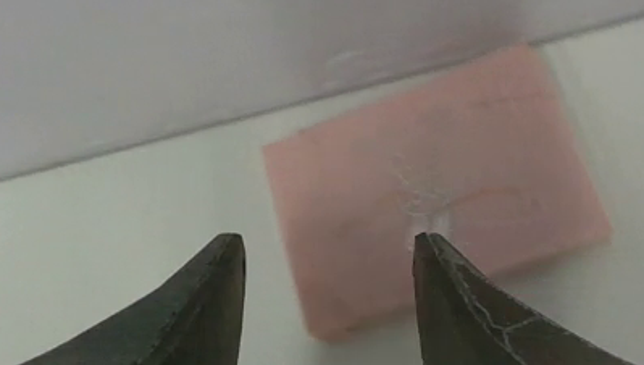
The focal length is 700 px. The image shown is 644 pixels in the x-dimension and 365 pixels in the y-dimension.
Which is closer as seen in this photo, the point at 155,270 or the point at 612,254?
the point at 612,254

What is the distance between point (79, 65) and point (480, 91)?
0.096 meters

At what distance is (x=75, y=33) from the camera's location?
15.7 cm

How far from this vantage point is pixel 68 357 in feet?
0.271

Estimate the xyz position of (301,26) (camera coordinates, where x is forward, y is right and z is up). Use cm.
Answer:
(16.2, -0.5, 3.6)

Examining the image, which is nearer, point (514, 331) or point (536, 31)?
point (514, 331)

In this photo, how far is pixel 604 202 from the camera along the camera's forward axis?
15.2 centimetres

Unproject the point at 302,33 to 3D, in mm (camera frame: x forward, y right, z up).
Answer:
(164, -4, 35)

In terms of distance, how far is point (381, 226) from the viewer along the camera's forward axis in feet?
0.538

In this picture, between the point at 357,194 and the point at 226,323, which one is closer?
the point at 226,323

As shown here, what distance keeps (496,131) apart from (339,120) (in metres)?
0.039

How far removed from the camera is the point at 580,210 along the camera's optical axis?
14.9 cm

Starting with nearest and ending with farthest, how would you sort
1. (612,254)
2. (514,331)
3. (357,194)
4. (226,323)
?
(514,331) < (226,323) < (612,254) < (357,194)

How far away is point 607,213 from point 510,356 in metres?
0.082

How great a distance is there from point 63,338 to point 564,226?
13.4cm

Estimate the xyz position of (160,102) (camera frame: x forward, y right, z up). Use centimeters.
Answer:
(18.6, -4.3, 2.1)

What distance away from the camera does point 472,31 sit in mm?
168

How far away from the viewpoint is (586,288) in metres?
0.148

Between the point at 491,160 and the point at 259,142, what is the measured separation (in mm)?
65

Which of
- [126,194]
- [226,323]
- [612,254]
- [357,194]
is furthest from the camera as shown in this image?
[126,194]

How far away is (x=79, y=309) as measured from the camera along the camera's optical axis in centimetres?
19.3

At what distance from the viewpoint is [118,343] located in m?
0.088

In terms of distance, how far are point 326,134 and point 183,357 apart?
0.098m
